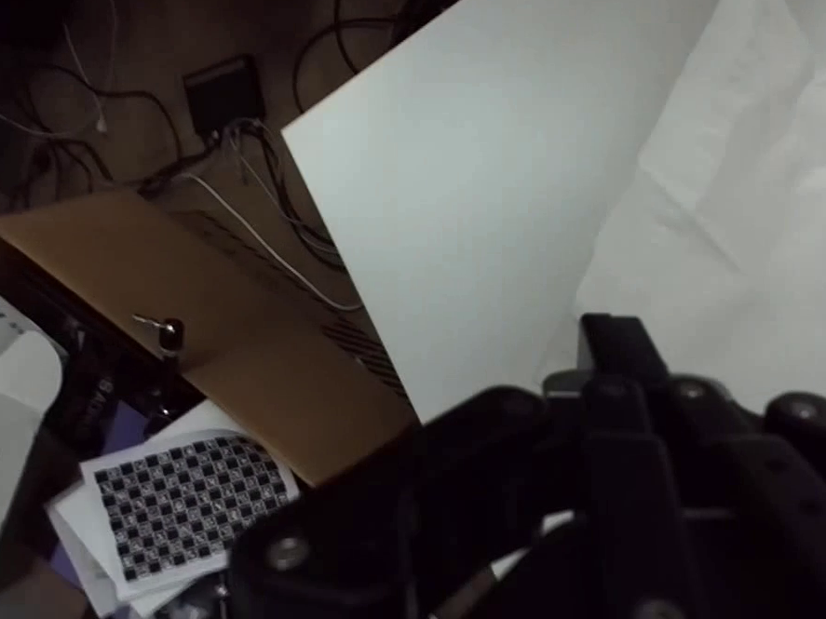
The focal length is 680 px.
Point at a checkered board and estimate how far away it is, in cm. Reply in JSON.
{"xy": [186, 494], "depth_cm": 104.1}
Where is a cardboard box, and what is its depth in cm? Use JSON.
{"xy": [100, 240], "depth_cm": 120.7}
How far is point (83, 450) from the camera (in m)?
1.19
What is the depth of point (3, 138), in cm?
179.8
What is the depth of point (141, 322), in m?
1.03
